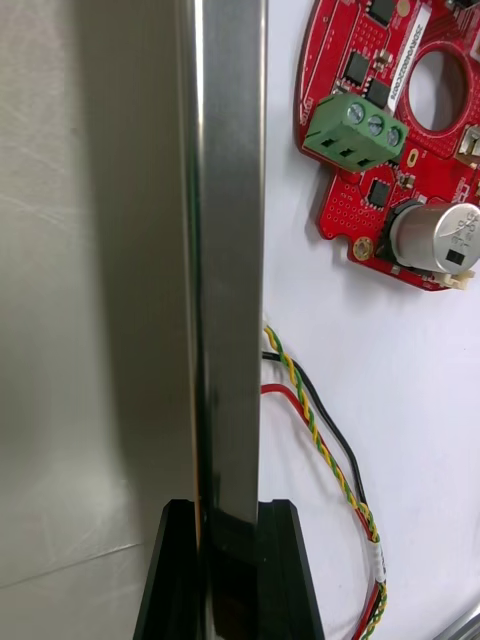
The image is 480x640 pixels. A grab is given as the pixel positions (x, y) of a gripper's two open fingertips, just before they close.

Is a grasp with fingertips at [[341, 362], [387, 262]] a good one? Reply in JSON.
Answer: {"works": false, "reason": "misses"}

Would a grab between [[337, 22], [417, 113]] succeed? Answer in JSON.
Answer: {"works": false, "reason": "misses"}

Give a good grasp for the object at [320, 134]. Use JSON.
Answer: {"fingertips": [[319, 200], [373, 75]]}

